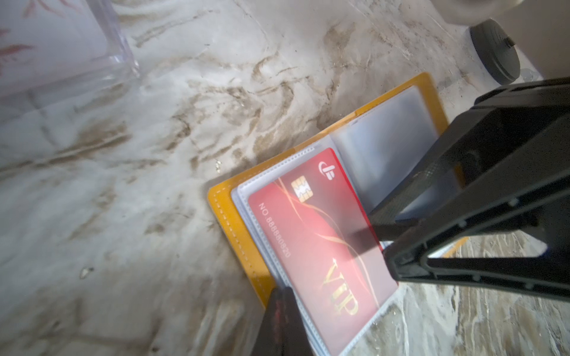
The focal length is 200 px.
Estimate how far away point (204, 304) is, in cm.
8.7
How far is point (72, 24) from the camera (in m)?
0.076
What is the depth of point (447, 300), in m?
0.154
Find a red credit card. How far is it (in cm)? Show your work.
Pixel: (307, 209)
Opposite edges: (288, 172), (367, 322)
Span in the image = sqrt((367 - 288)**2 + (322 - 172)**2) = 170 px
Actual span ~ 8.3 cm
Distance = focal length * actual span / span in the image = 200 * 8.3 / 170 = 9.8 cm
